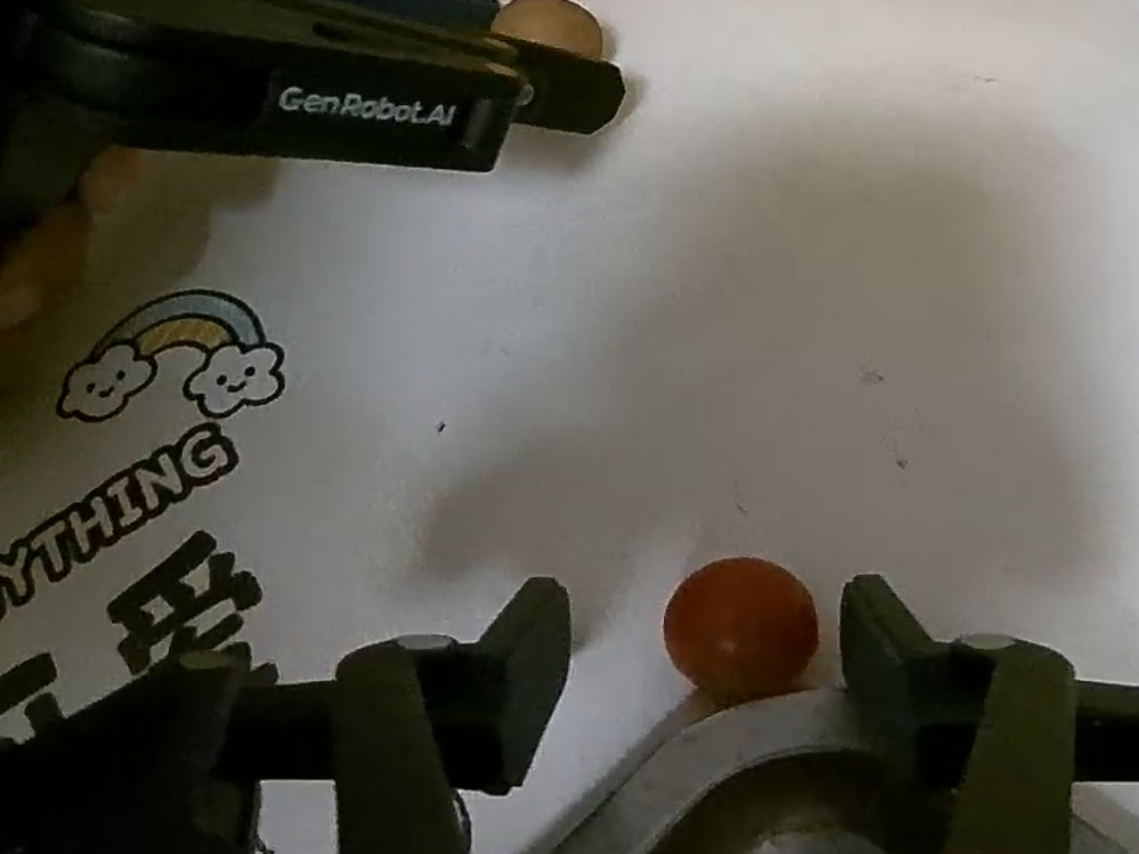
[request] The small red fruit located at x=741, y=625 width? Use cm.
[reply] 2.6 centimeters
[request] Looking at this photo, what's the depth of the white cloth located at x=1027, y=273? Use cm.
[reply] 22.9 centimeters
[request] Estimate the camera's range to the small red fruit located at x=741, y=625. Use cm.
[reply] 15.8 centimeters
